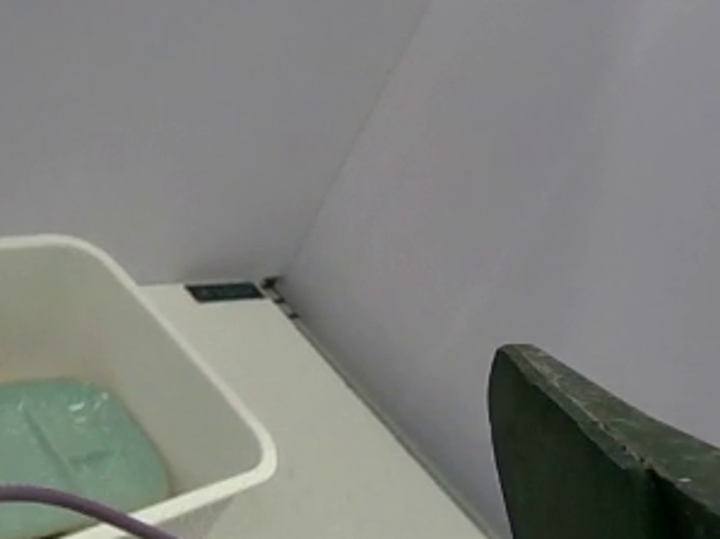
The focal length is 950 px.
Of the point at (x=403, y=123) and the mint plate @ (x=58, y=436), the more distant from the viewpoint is the point at (x=403, y=123).
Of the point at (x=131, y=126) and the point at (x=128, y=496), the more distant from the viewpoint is the point at (x=131, y=126).
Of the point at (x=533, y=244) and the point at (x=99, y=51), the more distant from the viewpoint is the point at (x=533, y=244).
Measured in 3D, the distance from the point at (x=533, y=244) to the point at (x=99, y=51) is 47.2 cm.
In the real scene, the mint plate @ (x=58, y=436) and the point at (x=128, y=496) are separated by 6.8 cm, point to point.
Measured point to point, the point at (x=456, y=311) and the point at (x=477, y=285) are 4.1 cm apart.
